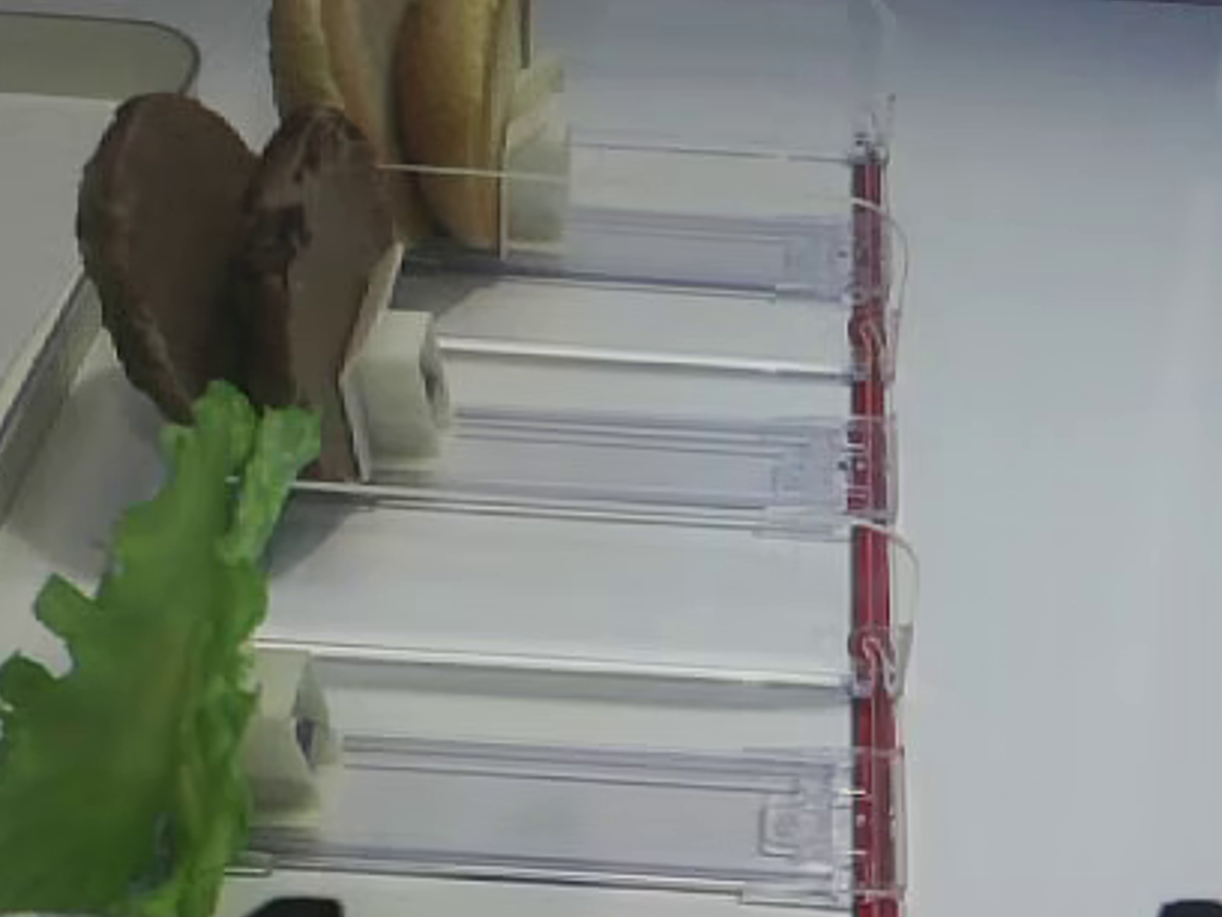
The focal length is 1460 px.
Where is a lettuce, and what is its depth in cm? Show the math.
Position in the image: (109, 807)
Edges: (67, 911), (226, 383)
Size in pixels = √((226 − 67)² + (911 − 383)²) = 551 px
Actual size ≈ 9.4 cm
Distance = focal length × actual size / size in pixels = 1460 × 9.4 / 551 = 24.9 cm
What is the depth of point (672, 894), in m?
0.325
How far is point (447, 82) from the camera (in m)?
0.393
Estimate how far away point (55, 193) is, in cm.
46.7
